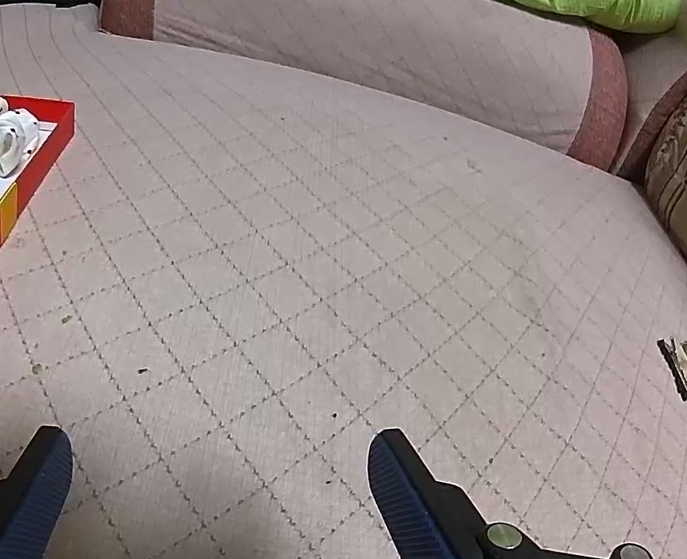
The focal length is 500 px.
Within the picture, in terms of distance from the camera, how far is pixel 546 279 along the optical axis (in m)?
0.39

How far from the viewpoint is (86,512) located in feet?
0.53

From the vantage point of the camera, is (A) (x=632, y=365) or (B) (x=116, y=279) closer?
(B) (x=116, y=279)

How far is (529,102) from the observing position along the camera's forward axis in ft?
2.09

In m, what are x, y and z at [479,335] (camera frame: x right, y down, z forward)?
(0.092, 0.036, 0.321)

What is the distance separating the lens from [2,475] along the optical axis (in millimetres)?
155

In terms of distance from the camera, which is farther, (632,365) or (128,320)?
(632,365)

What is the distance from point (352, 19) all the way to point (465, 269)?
0.40 metres

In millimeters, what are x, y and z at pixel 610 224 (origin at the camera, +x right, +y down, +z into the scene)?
(327, -67, 530)

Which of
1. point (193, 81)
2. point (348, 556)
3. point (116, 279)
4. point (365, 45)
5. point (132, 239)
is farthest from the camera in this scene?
point (365, 45)

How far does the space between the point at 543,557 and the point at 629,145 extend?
31.48 inches

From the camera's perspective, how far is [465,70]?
2.026 feet

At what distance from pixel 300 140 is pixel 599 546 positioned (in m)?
0.39

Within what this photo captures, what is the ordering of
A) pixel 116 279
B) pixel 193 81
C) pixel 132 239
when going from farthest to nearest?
pixel 193 81 → pixel 132 239 → pixel 116 279

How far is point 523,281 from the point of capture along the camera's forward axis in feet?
1.25

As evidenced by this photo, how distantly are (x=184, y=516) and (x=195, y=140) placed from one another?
0.30 m

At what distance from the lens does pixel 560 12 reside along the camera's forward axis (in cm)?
59.6

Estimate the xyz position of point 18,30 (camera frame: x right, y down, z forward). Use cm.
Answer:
(-39.8, -33.9, 48.1)

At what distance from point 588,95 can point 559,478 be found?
59.0cm

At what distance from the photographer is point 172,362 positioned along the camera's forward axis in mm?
231

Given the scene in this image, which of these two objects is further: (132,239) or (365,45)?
(365,45)

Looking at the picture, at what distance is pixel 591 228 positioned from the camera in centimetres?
50.0

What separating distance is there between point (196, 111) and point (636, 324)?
451mm
